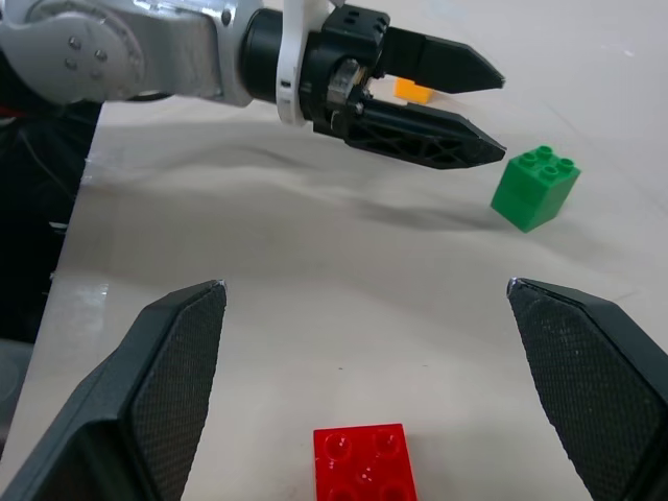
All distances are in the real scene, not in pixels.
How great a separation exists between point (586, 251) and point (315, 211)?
169 millimetres

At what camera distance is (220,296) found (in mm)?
99

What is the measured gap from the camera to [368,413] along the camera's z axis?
0.593 ft

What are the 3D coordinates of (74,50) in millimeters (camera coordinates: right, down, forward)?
(-120, -94, 192)

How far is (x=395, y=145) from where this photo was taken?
20.8 centimetres

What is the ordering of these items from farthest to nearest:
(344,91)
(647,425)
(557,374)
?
(344,91) > (557,374) > (647,425)

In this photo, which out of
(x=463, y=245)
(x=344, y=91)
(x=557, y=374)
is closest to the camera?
(x=557, y=374)

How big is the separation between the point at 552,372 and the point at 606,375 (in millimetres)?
16

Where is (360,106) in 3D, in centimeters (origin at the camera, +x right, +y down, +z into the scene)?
(1.5, -6.8, 19.6)

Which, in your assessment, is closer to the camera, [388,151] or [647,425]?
[647,425]

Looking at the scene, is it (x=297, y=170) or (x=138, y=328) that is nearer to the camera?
(x=138, y=328)

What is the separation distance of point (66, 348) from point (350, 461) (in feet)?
0.50

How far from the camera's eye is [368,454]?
0.444 ft

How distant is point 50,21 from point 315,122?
5.04 inches

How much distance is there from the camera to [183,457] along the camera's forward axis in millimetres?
73

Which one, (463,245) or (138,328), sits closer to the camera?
(138,328)

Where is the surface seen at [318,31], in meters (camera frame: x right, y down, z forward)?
(-0.005, -0.105, 0.198)

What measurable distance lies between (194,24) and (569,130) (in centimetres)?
30.1

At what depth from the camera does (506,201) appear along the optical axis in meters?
0.26

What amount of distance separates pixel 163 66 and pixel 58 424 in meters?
0.19

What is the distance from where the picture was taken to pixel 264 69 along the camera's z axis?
20.5 cm

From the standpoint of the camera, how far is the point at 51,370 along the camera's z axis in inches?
7.62

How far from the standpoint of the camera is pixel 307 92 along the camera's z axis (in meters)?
0.20
